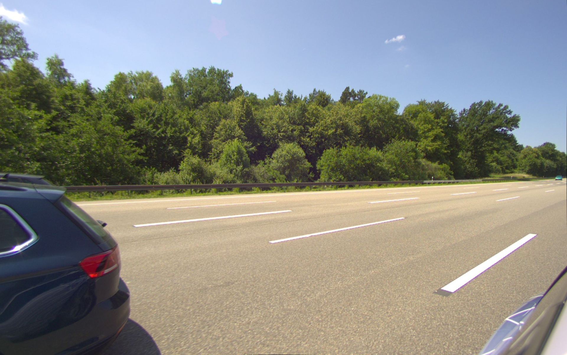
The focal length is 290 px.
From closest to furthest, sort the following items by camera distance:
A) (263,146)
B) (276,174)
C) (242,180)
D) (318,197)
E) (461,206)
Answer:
(461,206) < (318,197) < (242,180) < (276,174) < (263,146)

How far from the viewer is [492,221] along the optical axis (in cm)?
964

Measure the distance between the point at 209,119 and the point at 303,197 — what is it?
28081 millimetres

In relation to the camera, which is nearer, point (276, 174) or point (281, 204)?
point (281, 204)

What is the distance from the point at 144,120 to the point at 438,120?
64.4 metres

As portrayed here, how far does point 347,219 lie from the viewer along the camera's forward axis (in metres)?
9.81

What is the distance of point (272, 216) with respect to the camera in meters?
10.4

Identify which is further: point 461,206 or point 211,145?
point 211,145

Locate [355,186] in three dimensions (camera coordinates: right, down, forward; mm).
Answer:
(8524, 1362, 32998)

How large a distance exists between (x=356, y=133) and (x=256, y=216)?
45.0 m

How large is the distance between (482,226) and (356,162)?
3225 centimetres

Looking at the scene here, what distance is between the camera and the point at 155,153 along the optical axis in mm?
34378

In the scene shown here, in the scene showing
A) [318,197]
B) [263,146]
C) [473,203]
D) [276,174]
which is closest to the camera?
[473,203]

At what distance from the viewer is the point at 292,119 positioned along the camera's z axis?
49327mm

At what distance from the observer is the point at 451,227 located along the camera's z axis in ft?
27.4

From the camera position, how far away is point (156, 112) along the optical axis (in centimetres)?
3412

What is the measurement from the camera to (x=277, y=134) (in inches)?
1739

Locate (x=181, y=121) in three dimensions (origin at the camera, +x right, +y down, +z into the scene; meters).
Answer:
(-12.12, -6.21, 36.28)

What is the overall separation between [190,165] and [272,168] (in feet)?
31.8

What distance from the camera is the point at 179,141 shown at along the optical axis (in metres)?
35.6

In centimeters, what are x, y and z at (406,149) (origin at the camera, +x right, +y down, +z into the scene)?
(2073, -392, 4782)

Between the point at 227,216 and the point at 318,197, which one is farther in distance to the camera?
the point at 318,197

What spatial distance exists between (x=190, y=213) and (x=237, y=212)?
1767mm
